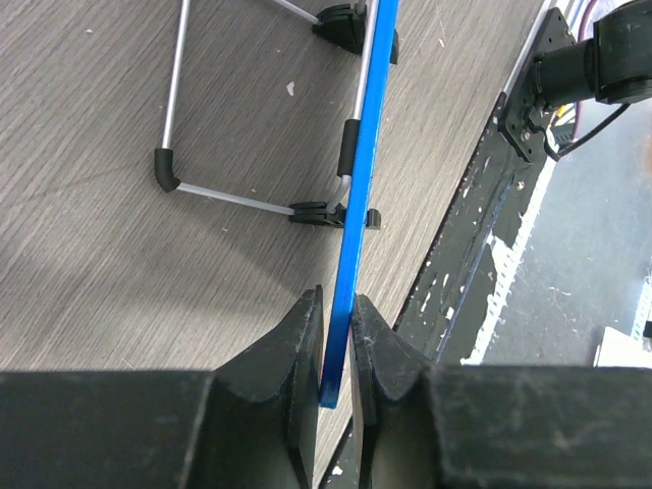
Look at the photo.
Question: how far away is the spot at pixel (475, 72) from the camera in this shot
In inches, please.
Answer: Roughly 17.8in from the viewpoint.

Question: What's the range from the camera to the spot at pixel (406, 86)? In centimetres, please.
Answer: Close to 39.5cm.

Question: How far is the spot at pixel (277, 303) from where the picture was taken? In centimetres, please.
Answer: I'd estimate 32.2cm.

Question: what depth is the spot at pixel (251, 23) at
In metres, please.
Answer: About 0.309m.

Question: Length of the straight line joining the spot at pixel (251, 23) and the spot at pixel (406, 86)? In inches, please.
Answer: Just about 6.0in.

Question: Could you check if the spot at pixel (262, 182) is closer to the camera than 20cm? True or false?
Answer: False

